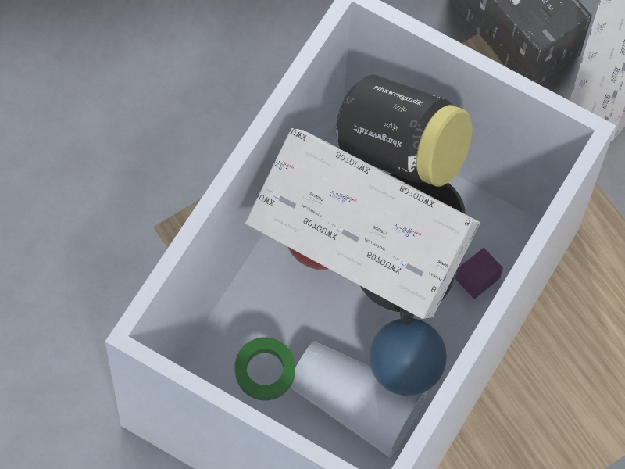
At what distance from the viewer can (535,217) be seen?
1991 millimetres

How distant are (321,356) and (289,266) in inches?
4.86

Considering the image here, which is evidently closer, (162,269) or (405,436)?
(162,269)

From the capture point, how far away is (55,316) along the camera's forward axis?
1.946 metres

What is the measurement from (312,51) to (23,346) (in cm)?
38.5

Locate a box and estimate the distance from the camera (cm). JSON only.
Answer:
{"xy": [362, 223], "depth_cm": 176.0}

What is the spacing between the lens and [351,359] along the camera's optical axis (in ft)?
6.172

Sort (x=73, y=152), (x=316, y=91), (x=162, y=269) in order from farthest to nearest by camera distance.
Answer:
(x=73, y=152) → (x=316, y=91) → (x=162, y=269)

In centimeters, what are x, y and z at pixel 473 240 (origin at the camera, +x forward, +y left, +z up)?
(198.1, -14.9, -0.5)

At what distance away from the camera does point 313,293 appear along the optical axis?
195.7cm

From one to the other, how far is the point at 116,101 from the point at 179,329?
277 mm

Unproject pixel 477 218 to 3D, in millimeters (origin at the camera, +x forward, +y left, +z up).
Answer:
(1990, -153, 15)

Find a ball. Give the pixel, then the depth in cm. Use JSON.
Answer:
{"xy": [408, 357], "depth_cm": 181.2}

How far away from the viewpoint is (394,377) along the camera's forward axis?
71.61 inches

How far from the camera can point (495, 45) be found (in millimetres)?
2049

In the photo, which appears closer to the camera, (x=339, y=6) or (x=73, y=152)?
(x=339, y=6)

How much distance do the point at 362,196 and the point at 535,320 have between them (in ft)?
0.905

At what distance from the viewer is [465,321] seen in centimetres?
195.0

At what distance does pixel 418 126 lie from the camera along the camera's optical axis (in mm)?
1773
